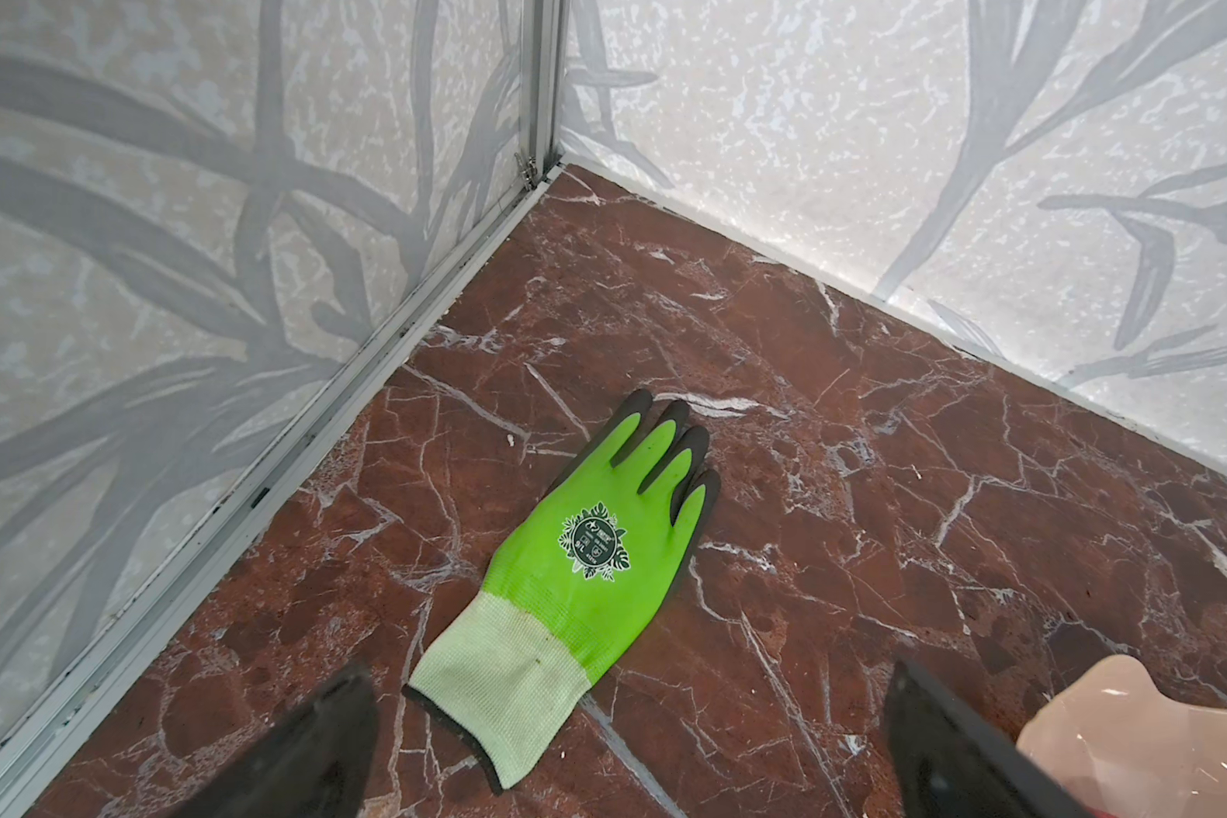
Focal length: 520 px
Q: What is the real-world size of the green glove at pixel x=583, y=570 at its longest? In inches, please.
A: Roughly 8.9 in.
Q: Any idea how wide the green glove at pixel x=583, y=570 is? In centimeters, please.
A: Roughly 9.5 cm.
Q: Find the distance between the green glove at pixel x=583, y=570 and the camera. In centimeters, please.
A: Roughly 32.1 cm.
